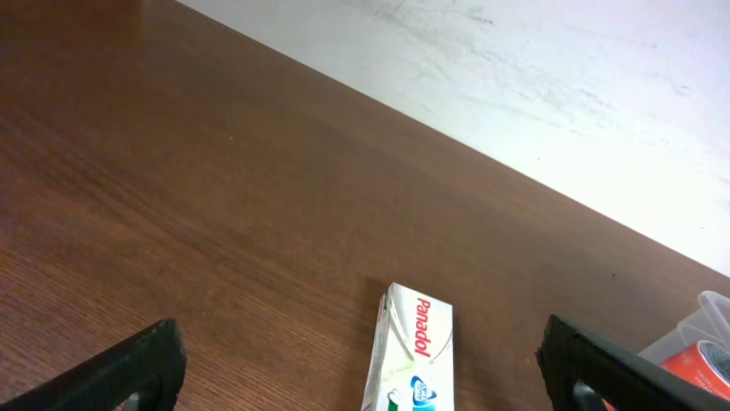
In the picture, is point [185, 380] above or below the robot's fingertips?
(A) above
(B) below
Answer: B
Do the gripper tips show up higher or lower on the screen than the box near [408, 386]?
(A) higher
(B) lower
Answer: A
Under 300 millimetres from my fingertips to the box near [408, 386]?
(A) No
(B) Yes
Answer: B
